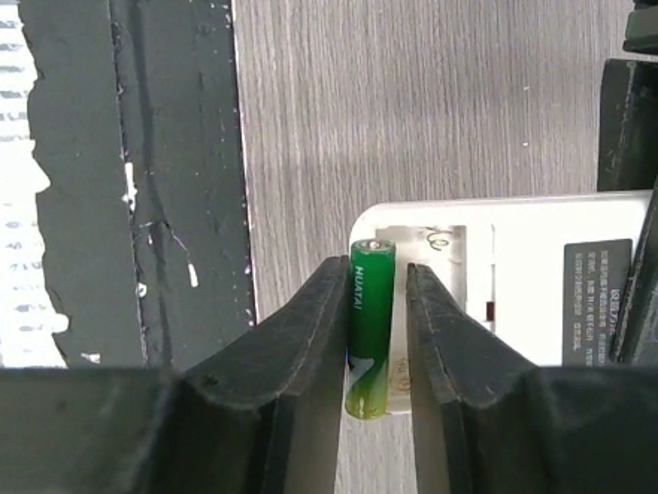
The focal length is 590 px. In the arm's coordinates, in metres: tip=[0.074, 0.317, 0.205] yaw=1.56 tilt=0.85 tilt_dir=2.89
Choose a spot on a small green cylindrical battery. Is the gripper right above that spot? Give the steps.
Small green cylindrical battery: pixel (373, 255)
Spot straight below the gripper: (376, 270)
Offset right in the image ≈ -0.004 m
Offset up in the image ≈ 0.006 m
Image right, in the arm's axes = (cos(yaw), sin(yaw)) = (cos(1.56), sin(1.56)) = (0.011, 1.000)
Image up, in the arm's axes = (-sin(yaw), cos(yaw)) = (-1.000, 0.011)
Move = offset right × image right + offset up × image up = -0.004 × (0.011, 1.000) + 0.006 × (-1.000, 0.011) = (-0.006, -0.004) m
Target = tip + move = (0.074, 0.317) + (-0.006, -0.004) = (0.068, 0.313) m
Distance to move = √((-0.006)² + (-0.004)²) = 0.007 m
Lined up (within 0.02 m)? 0.007 < 0.02, so yes
